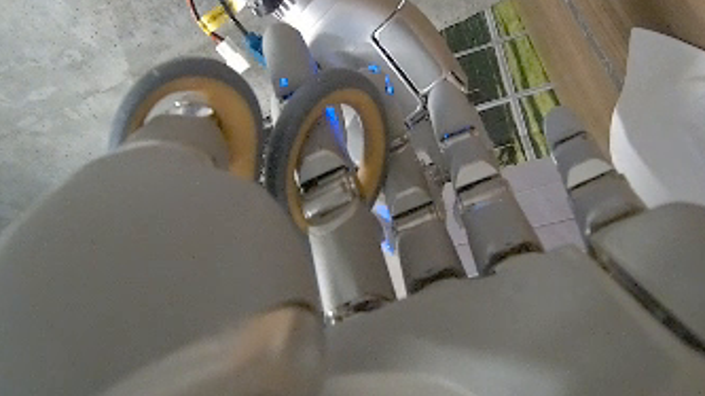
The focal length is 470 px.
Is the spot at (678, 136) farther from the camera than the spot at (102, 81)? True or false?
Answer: False.
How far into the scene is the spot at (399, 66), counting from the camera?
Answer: ~26.8 centimeters.
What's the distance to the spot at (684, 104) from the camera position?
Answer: ~26.0 centimeters.
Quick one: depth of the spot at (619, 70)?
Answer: ~40.7 centimeters.
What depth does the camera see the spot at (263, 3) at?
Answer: ~23.1 centimeters.
